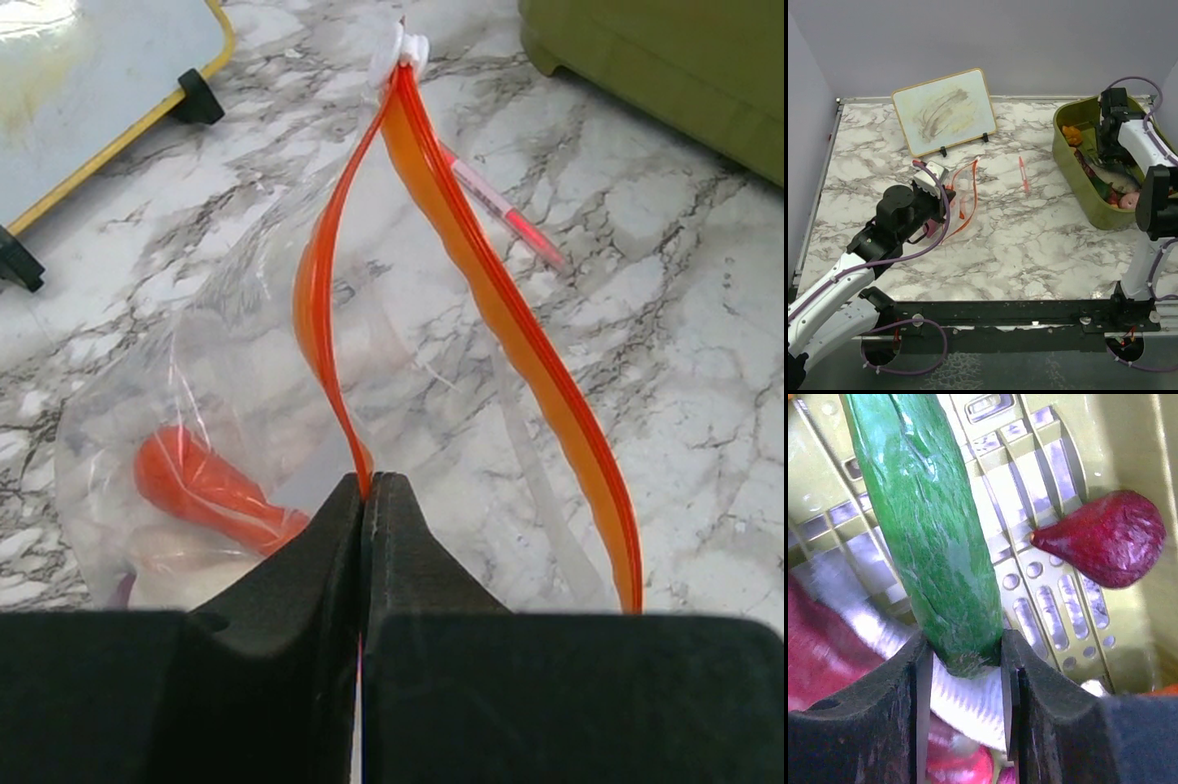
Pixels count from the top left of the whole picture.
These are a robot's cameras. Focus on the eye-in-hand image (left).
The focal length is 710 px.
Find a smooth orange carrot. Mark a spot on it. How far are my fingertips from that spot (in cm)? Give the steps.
Where the fingertips would meet: at (369, 489), depth: about 14.9 cm
Smooth orange carrot: at (198, 487), depth: about 31.8 cm
Ahead = object depth - fingertip depth = 31.8 - 14.9 = 16.9 cm
Right of the fingertips: about -8.5 cm
Down from the fingertips: about 2.0 cm
Total distance = sqrt(ahead^2 + right^2 + down^2) = sqrt(16.9^2 + (-8.5)^2 + 2.0^2) = 19.0 cm
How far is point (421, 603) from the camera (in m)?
0.08
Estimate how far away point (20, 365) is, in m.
0.36
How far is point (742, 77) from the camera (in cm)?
39.9
